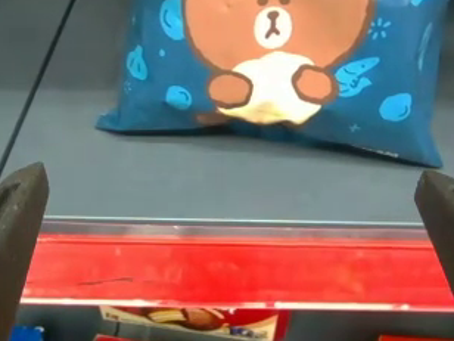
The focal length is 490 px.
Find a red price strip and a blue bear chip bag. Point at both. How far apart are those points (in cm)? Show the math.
Red price strip: at (218, 270), depth ≈ 27.3 cm
Blue bear chip bag: at (277, 19), depth ≈ 23.3 cm
Offset in the image plane ≈ 13.0 cm
Depth offset = 27.3 − 23.3 = 4.0 cm
Distance = √(offset in the image plane² + depth offset²) = √(13.0² + 4.0²) = 13.6 cm
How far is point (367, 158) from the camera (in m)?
0.31
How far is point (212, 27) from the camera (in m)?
0.24
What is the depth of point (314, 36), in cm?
23.6
